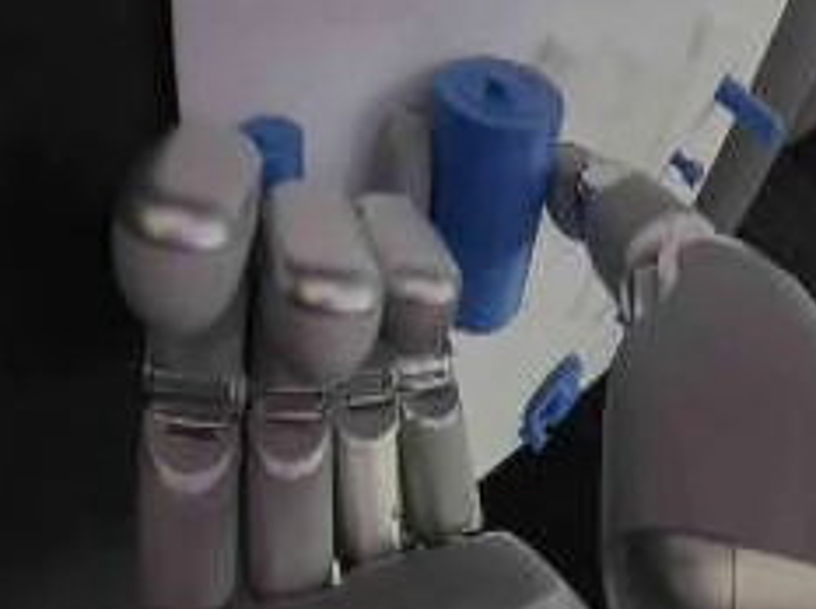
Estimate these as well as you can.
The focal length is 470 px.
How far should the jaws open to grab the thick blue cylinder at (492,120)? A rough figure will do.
3 cm.

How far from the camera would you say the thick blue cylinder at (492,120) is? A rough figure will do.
11 cm.

